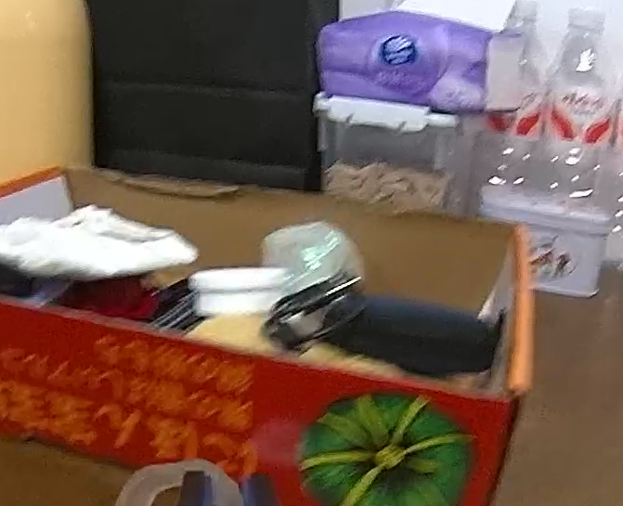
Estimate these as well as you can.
**whats closer to the camera point (x=251, y=400) or point (x=156, y=5)**
point (x=251, y=400)

**What distance is point (x=7, y=16) from the camera at? In cm, please.**
46.3 centimeters

**Give me the depth of point (x=388, y=71). In cm, please.**
50.9 centimeters

**which is deeper point (x=271, y=343) or point (x=448, y=152)**
point (x=448, y=152)

